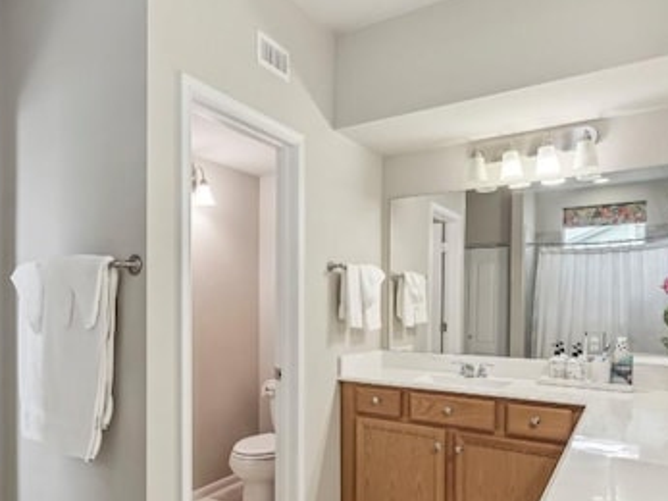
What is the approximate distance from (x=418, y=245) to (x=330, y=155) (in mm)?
801

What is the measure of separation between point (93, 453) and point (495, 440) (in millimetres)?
1729

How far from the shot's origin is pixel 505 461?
2299 millimetres

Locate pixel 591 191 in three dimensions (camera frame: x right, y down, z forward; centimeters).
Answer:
(125, -27, 272)

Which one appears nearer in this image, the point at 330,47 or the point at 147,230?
the point at 147,230

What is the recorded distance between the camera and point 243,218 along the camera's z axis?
12.8 ft

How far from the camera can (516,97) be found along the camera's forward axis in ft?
8.03

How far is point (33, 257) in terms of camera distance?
6.48 feet

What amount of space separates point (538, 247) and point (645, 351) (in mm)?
694

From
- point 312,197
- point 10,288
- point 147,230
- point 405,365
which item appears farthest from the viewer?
point 405,365

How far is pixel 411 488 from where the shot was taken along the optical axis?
250cm

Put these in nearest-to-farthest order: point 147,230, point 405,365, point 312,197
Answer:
point 147,230
point 312,197
point 405,365

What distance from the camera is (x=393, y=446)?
2.58 m

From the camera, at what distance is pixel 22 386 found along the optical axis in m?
1.85

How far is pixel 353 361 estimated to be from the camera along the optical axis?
112 inches

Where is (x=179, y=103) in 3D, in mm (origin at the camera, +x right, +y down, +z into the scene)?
(-553, -512, 1824)

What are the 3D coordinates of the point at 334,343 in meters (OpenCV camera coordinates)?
(-0.01, 0.51, 2.73)

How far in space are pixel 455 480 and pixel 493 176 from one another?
162 centimetres

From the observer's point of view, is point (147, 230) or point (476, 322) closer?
point (147, 230)

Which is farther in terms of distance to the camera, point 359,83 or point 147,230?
point 359,83

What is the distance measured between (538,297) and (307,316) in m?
1.23

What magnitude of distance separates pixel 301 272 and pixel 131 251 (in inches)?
36.8

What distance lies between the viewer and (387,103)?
268cm
